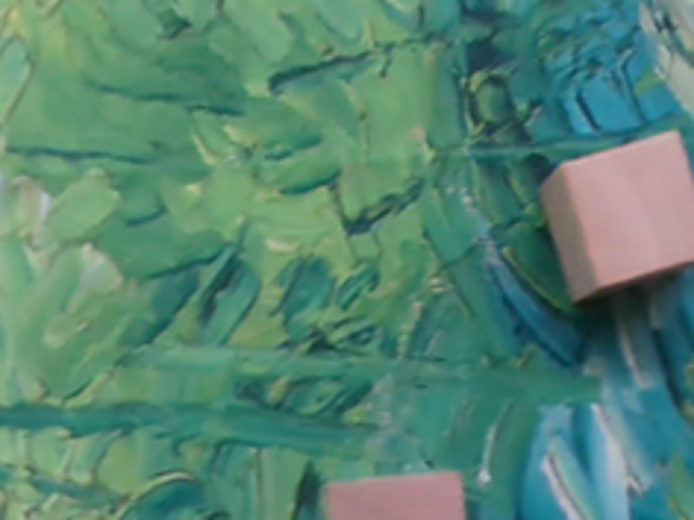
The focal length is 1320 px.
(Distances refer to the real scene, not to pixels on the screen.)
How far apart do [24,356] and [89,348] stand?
0.049ft

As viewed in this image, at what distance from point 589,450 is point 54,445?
12.9 cm

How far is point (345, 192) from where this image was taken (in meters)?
0.330

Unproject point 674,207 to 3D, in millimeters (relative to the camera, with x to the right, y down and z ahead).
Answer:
(75, -12, 302)

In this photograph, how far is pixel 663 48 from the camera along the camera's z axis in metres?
0.336

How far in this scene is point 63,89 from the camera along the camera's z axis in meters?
0.333

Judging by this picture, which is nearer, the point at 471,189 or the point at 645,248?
the point at 645,248

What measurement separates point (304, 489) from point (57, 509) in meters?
0.058

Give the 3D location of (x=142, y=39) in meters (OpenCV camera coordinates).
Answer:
(-0.049, -0.053, 0.336)

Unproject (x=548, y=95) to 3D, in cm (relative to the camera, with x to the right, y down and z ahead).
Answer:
(5.1, -4.1, 33.4)

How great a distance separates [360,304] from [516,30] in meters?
0.080

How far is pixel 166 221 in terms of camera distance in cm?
32.9

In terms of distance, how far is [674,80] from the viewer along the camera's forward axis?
33.5 centimetres

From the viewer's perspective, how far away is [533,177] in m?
0.331

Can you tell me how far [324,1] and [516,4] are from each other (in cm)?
4.8

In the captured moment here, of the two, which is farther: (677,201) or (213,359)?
(213,359)

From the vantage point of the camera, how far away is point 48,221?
12.94 inches

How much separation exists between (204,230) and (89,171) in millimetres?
31

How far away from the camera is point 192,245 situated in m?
0.328

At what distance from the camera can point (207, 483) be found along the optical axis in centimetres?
32.0
